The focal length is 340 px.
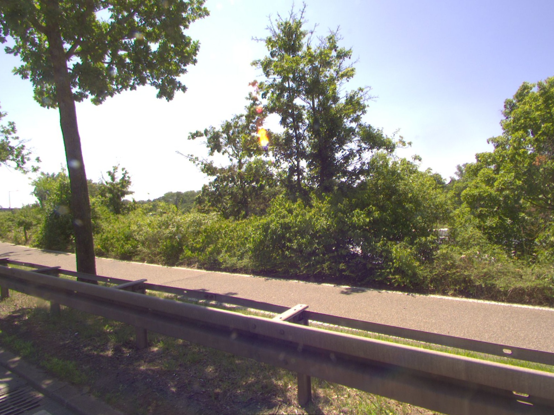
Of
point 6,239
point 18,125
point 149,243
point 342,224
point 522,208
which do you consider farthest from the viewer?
point 6,239

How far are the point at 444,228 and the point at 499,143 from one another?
350cm

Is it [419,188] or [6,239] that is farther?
[6,239]

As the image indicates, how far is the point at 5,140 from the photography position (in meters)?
13.9

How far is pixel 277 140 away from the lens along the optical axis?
9.04 m

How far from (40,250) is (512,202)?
15.2m

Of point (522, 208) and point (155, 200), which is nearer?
point (522, 208)

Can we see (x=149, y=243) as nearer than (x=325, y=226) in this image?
No

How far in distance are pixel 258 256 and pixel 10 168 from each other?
11036 millimetres

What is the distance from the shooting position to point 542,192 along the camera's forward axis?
6471mm

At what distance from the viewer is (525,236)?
6.16 meters

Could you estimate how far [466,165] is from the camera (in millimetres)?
8554

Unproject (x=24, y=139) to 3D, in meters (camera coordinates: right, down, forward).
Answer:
(-9.90, -2.57, 13.62)

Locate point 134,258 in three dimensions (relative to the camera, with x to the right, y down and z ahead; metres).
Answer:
(-4.08, 1.40, 9.81)

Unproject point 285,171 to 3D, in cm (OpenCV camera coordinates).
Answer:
(27, -106, 1025)

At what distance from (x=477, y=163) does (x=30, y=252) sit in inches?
591

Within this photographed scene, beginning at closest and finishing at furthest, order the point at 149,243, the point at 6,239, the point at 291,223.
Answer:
the point at 291,223, the point at 149,243, the point at 6,239

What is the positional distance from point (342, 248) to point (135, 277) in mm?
4569

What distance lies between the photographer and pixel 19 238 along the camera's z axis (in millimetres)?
15922

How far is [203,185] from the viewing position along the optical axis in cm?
1551

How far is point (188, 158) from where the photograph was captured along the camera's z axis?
16820 mm

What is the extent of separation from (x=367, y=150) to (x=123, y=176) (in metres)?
16.5

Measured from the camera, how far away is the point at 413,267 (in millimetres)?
5395
